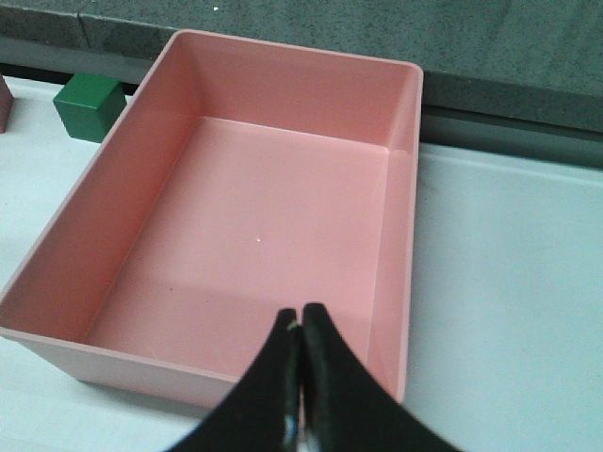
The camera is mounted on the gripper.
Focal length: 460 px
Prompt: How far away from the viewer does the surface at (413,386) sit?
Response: 35.4 centimetres

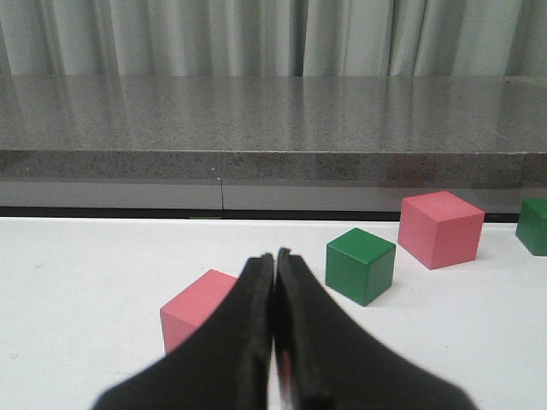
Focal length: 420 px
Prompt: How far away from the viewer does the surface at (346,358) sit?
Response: 6.9 centimetres

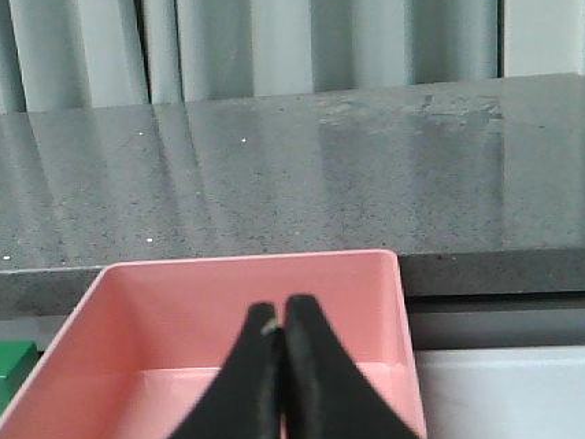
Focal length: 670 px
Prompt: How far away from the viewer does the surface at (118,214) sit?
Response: 67.7 centimetres

